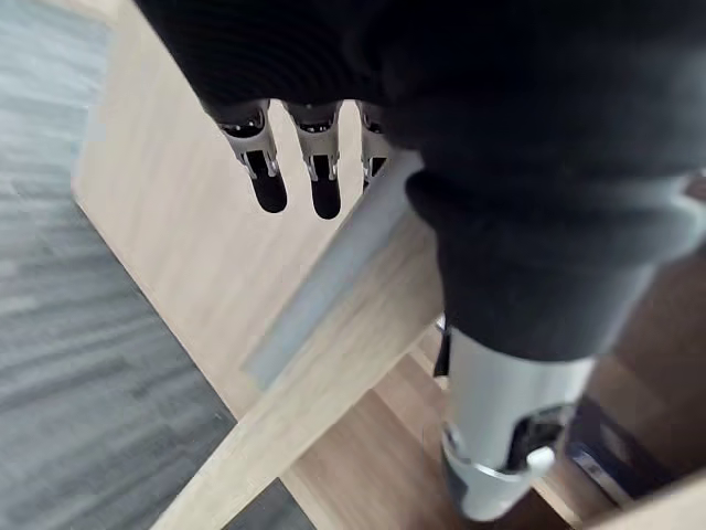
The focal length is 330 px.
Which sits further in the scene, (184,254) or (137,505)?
(184,254)

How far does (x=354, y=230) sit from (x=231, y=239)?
571 mm

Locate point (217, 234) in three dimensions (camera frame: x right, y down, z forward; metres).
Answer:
(-0.273, -0.076, 0.628)

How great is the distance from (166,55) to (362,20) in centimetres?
76.6

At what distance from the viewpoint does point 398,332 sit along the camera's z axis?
10.1 cm

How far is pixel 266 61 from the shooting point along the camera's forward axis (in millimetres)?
70

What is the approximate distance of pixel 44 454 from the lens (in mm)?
501

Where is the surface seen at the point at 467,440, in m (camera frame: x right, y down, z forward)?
(0.019, 0.031, 0.063)

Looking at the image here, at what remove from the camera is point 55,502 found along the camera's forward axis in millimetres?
470

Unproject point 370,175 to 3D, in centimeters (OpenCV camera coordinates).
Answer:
(0.3, -5.0, 16.7)

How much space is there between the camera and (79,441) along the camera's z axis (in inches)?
21.14

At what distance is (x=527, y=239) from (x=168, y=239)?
783 millimetres

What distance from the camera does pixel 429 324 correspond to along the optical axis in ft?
0.322

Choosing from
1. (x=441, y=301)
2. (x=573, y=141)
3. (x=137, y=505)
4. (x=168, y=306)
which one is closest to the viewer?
(x=573, y=141)

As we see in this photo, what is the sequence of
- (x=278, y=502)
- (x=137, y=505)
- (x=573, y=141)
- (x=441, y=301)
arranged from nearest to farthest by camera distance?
(x=573, y=141) < (x=441, y=301) < (x=137, y=505) < (x=278, y=502)

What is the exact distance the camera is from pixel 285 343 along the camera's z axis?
120mm

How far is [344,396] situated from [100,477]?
2.063 feet

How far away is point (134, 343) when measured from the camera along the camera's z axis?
27.89 inches

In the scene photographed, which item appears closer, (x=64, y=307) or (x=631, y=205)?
(x=631, y=205)

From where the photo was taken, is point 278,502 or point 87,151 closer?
point 278,502

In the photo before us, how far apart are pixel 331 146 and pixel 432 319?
0.116m

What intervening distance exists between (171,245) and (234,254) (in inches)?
7.23

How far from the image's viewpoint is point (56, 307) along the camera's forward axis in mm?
672
